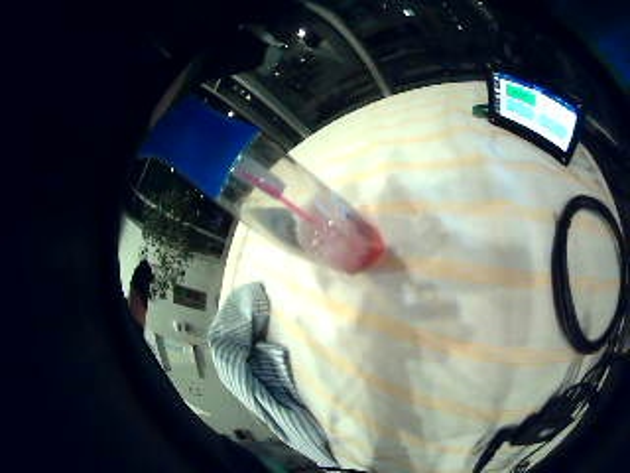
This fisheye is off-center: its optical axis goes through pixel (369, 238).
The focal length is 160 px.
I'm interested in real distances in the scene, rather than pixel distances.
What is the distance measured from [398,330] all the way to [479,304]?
0.273 ft

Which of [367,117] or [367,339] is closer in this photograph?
[367,339]

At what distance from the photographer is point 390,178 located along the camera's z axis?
21.2 cm

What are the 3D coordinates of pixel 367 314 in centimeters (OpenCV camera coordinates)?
(-0.2, 8.5, 16.8)

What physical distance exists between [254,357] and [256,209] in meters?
0.319

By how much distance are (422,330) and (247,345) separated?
306mm

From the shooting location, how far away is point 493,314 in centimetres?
10.7

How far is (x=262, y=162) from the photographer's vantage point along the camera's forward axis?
7.5cm

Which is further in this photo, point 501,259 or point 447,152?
point 447,152

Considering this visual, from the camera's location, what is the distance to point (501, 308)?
10.5 centimetres

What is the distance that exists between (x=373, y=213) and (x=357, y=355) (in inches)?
6.99

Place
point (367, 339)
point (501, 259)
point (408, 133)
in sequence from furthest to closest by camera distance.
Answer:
point (408, 133) > point (367, 339) > point (501, 259)

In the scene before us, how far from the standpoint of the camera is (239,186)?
6.9 cm

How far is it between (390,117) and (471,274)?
328 mm

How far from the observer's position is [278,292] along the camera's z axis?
267 millimetres

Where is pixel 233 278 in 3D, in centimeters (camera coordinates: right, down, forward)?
(-51.8, 15.4, 45.6)

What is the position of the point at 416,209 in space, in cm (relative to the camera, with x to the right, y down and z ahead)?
(5.4, -3.3, 17.9)

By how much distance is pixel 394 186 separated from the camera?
8.05 inches

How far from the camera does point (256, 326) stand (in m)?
0.238

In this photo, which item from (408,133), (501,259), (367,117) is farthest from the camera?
(367,117)

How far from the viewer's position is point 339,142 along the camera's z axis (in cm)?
34.3

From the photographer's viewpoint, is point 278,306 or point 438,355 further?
point 278,306

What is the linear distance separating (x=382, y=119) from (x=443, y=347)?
401 mm
